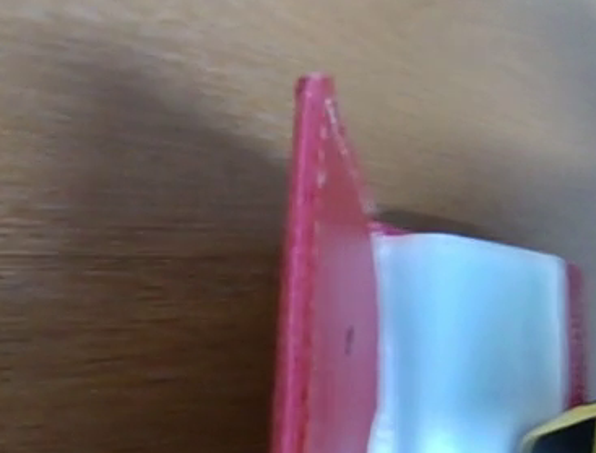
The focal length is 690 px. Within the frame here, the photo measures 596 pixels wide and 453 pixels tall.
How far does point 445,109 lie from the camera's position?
0.585 ft

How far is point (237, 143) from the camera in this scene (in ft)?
0.471

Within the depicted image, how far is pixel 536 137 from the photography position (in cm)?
19.7

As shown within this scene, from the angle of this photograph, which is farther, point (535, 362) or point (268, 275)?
point (535, 362)

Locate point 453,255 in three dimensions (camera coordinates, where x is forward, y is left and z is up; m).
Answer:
(0.154, -0.036, -0.006)

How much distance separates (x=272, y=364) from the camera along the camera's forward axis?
0.451 feet

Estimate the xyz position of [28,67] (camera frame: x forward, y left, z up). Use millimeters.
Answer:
(124, 51, 32)

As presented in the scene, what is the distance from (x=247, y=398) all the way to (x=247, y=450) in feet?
0.034

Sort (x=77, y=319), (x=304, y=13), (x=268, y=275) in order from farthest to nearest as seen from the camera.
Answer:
(x=304, y=13)
(x=268, y=275)
(x=77, y=319)

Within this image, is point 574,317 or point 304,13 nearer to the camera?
point 304,13

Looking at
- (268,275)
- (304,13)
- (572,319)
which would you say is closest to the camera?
(268,275)

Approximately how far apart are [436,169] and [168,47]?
73 millimetres

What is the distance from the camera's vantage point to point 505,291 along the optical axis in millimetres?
163

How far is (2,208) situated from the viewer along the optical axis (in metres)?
0.116

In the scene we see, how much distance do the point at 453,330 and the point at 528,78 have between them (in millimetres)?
93

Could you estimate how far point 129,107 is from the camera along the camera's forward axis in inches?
5.23

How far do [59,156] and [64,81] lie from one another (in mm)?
16

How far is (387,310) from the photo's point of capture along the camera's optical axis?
150mm

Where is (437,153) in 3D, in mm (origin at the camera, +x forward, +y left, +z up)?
(173, -36, 19)

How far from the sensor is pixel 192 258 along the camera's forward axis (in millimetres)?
133

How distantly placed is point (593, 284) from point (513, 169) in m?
0.047

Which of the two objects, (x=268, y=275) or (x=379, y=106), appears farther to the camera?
(x=379, y=106)

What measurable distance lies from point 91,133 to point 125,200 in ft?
0.048
